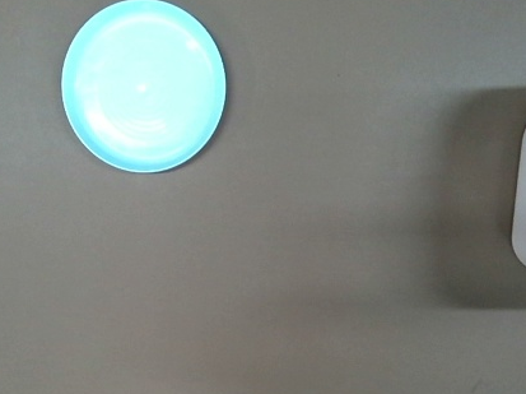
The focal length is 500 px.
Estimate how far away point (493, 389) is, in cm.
62.3
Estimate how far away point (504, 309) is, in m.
0.601
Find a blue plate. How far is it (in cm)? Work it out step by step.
Position in the image: (143, 72)
Opposite edges: (83, 25), (203, 145)
Span in pixels = √((203 - 83)² + (145 - 25)²) = 170 px
Physical span ≈ 18.5 cm
Distance from the camera = focal length · physical span / span in pixels = 500 · 18.5 / 170 = 54.4 cm
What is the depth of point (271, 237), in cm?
59.7
